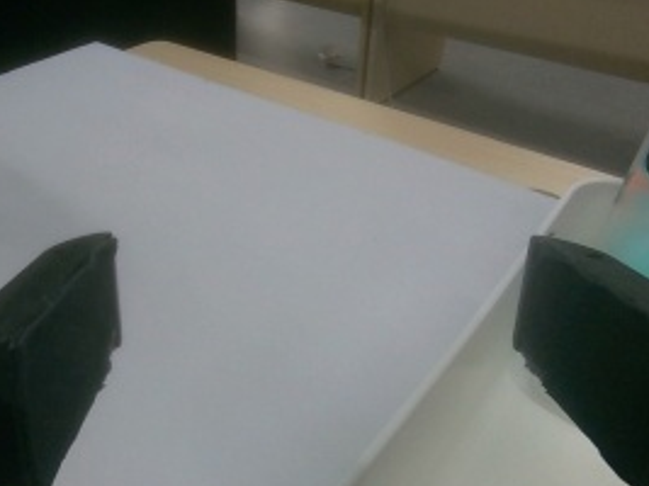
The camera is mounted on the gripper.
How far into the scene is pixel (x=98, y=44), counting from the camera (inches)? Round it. Approximately 25 inches.
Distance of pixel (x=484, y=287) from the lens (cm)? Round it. Approximately 33 centimeters.
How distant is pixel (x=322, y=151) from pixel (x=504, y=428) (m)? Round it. Approximately 0.27 meters.
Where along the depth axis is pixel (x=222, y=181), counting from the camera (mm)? Approximately 410 millimeters.
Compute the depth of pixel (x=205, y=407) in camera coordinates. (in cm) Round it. Approximately 26 centimeters.
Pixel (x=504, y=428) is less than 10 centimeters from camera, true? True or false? False.
